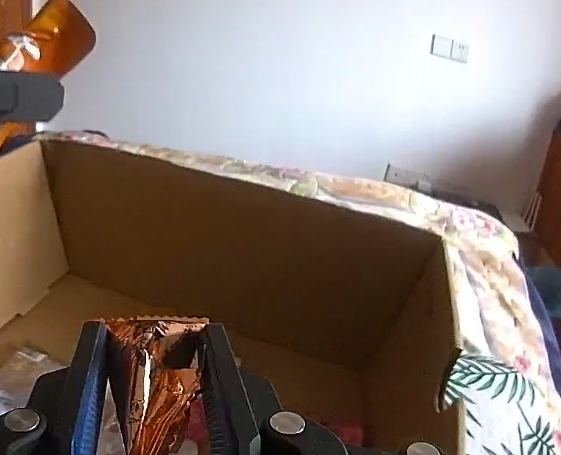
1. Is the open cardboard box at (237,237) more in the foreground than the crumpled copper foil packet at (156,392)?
no
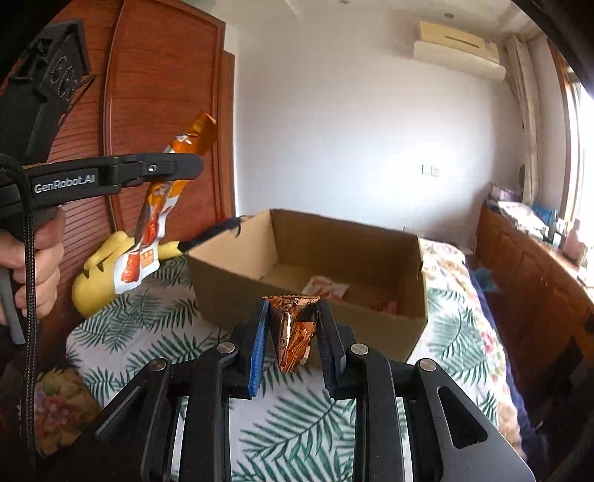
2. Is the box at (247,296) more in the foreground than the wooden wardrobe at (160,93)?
yes
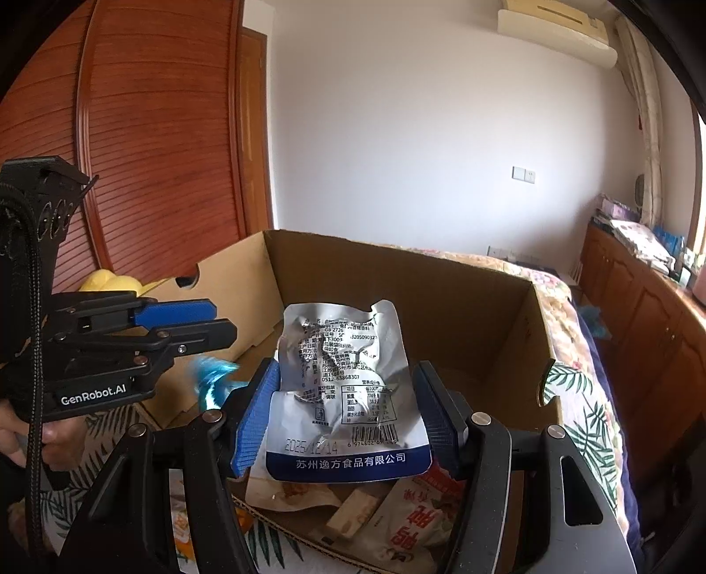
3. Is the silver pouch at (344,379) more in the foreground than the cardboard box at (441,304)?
yes
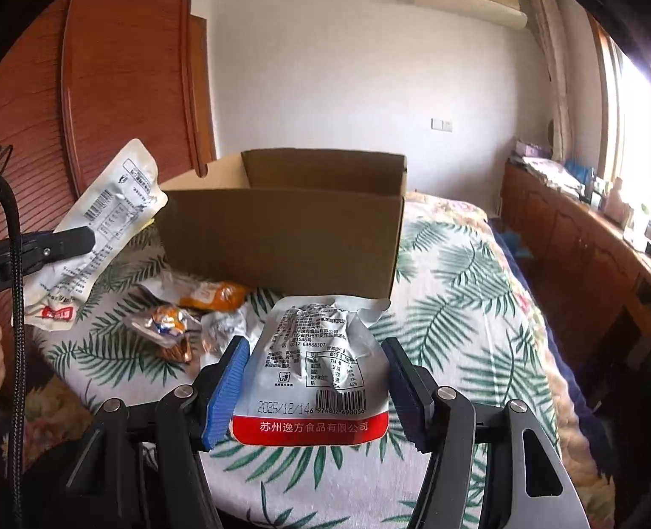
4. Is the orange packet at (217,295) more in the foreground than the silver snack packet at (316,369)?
no
